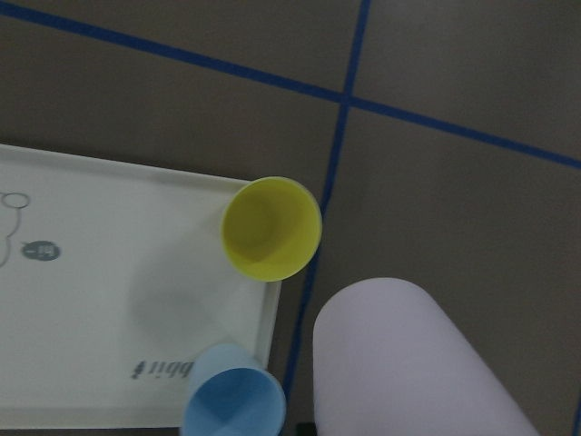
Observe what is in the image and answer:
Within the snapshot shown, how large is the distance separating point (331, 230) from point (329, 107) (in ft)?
0.392

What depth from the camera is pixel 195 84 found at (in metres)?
0.372

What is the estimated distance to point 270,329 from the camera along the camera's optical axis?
0.399 m

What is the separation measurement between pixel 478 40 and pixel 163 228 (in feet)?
1.253

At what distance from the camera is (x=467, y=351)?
16.1 cm

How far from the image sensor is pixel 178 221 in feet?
1.216

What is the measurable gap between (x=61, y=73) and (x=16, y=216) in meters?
0.121

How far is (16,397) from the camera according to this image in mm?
343

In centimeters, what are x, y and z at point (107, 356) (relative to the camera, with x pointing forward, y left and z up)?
(36.1, 15.7, -11.7)

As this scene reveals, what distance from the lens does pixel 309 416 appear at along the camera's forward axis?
1.384ft

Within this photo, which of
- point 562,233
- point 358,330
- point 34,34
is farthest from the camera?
point 562,233

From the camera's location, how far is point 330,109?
0.410 metres

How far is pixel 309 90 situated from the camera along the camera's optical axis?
403mm

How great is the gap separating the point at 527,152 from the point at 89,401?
0.515 metres

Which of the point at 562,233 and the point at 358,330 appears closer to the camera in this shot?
the point at 358,330

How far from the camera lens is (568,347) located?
516 mm

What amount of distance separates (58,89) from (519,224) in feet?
1.594

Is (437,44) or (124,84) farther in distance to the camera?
(437,44)

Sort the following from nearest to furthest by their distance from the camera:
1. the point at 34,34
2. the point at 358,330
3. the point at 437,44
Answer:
1. the point at 358,330
2. the point at 34,34
3. the point at 437,44

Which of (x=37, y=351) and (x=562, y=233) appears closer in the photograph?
(x=37, y=351)

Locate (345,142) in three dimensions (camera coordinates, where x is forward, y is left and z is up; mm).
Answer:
(417, -54, 77)

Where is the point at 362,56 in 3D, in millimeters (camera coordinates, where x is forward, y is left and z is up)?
(417, -71, 161)

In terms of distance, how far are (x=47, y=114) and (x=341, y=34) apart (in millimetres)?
272
